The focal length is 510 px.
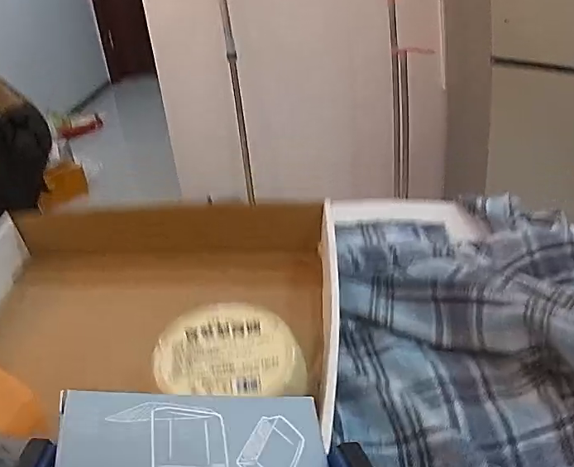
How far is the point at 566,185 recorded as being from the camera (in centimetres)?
120.6

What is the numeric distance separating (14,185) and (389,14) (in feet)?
3.81

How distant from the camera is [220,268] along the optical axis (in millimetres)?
342

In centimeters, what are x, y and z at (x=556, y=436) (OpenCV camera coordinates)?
(14.6, 9.6, 22.4)

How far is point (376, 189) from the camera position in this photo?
175.7 centimetres

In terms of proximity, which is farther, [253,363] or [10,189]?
[10,189]

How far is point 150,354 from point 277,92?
1.44 m

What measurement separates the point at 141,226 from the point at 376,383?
7.59 inches

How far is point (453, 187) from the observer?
1.58 metres

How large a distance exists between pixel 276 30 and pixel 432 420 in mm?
1480

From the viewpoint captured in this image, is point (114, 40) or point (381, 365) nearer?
point (381, 365)

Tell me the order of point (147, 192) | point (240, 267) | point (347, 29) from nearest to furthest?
point (240, 267), point (347, 29), point (147, 192)

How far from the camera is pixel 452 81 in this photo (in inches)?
57.78

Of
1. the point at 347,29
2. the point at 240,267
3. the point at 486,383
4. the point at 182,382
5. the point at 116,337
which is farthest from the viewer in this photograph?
the point at 347,29

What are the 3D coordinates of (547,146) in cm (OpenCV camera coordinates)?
(66.3, -23.8, 116.1)

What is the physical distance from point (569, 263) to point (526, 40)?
0.95m

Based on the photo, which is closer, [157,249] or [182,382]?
[182,382]

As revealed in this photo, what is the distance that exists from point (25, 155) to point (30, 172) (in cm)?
7.8

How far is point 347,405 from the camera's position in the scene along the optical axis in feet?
0.83

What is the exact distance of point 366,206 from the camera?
0.44 metres

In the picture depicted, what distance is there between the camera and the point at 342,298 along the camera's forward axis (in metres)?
0.32

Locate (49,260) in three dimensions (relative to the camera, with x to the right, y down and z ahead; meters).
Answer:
(-0.182, 0.017, 0.362)

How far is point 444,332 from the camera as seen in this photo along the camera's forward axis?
28.9cm
